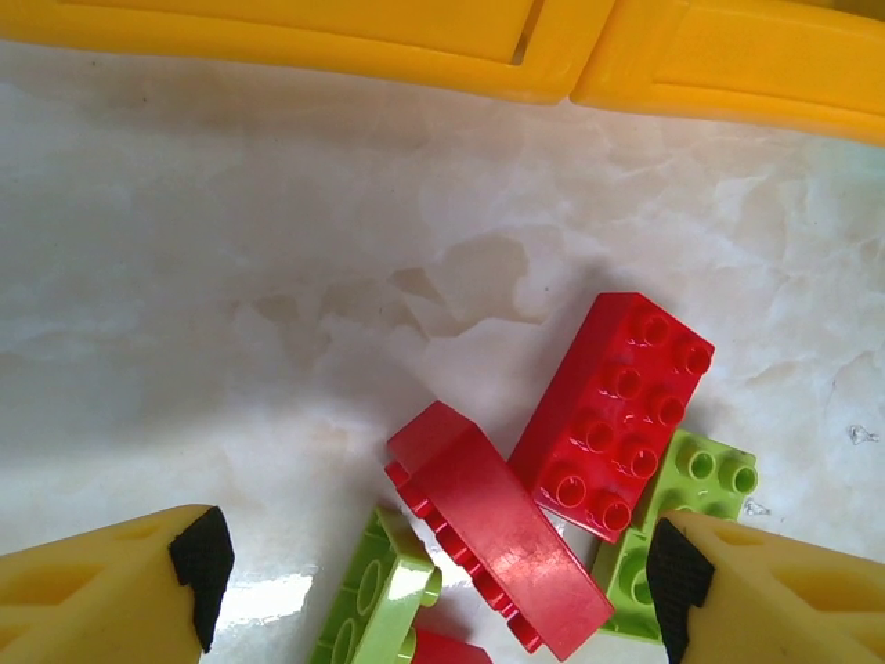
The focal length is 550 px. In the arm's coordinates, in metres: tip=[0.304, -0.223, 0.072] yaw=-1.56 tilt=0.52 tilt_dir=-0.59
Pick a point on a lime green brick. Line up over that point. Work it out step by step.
Lime green brick: at (705, 476)
Spot straight below the gripper: (378, 462)
Offset right in the picture: about 0.091 m
Offset up in the picture: about -0.007 m
Picture right, in the arm's axes = (cos(yaw), sin(yaw)) = (cos(-1.56), sin(-1.56)) = (0.011, -1.000)
Picture up, in the arm's axes = (-sin(yaw), cos(yaw)) = (1.000, 0.011)
Move = offset right * picture right + offset up * picture up = 0.091 * (0.011, -1.000) + (-0.007) * (1.000, 0.011) = (-0.006, -0.091) m
Goal = tip + move = (0.304, -0.223) + (-0.006, -0.091) = (0.298, -0.314) m
Distance to move = sqrt((-0.006)^2 + (-0.091)^2) = 0.091 m
Lined up before the move (within 0.02 m)? 0.091 >= 0.02, so no
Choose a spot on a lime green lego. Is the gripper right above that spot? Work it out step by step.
Lime green lego: at (392, 580)
Spot straight below the gripper: (378, 462)
Offset right in the picture: about -0.002 m
Offset up in the picture: about -0.021 m
Picture right, in the arm's axes = (cos(yaw), sin(yaw)) = (cos(-1.56), sin(-1.56)) = (0.011, -1.000)
Picture up, in the arm's axes = (-sin(yaw), cos(yaw)) = (1.000, 0.011)
Move = offset right * picture right + offset up * picture up = -0.002 * (0.011, -1.000) + (-0.021) * (1.000, 0.011) = (-0.021, 0.002) m
Goal = tip + move = (0.304, -0.223) + (-0.021, 0.002) = (0.283, -0.221) m
Distance to move = sqrt((-0.021)^2 + 0.002^2) = 0.021 m
Lined up (within 0.02 m)? 0.021 >= 0.02, so no
